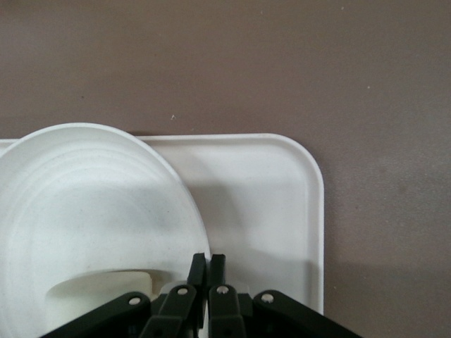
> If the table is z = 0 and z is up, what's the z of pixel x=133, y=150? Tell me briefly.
Its height is 1.2in.
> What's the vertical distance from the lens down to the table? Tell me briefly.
The camera is at 7.1in.
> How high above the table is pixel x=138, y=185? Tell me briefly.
It's 1.0in up.
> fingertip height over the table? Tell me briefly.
The tips are 0.7in up.
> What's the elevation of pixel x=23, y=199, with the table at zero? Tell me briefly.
Its height is 1.1in.
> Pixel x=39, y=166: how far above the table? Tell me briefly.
Its height is 1.3in.
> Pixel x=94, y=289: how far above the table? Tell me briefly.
It's 1.1in up.
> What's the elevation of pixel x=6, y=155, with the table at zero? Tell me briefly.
It's 1.6in up.
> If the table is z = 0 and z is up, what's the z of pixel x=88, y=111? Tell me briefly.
It's 0.0in up.
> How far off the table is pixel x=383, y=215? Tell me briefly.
It's 0.0in up.
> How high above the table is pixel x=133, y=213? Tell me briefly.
It's 0.9in up.
